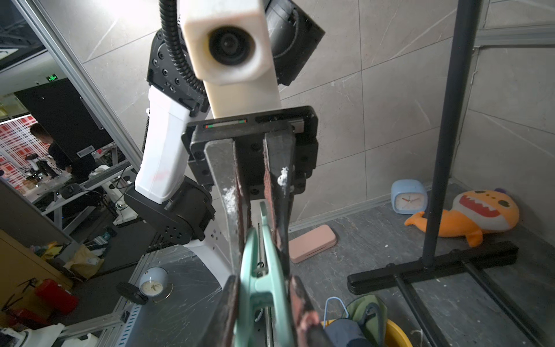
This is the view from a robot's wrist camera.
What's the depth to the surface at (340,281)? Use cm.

Roughly 54.8 centimetres.

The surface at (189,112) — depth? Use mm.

Maybe 224 millimetres.

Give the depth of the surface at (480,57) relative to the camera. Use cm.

The camera is 52.8 centimetres from the surface at (480,57).

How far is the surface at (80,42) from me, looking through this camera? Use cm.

The camera is 48.0 centimetres from the surface at (80,42).

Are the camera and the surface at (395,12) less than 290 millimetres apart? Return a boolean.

False

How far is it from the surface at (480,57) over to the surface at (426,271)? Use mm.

554 millimetres or so.

